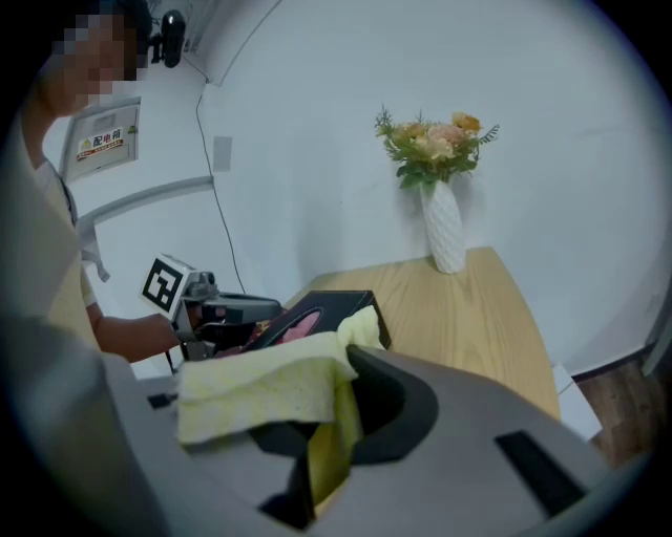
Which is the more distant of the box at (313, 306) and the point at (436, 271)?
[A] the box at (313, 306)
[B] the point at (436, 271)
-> B
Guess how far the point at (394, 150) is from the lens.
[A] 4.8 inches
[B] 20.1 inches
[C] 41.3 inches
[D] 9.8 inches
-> D
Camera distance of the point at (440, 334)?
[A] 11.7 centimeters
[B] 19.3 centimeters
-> B
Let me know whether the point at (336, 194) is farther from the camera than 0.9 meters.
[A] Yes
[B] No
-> B
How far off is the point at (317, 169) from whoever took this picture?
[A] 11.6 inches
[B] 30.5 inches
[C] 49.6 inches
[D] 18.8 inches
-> D
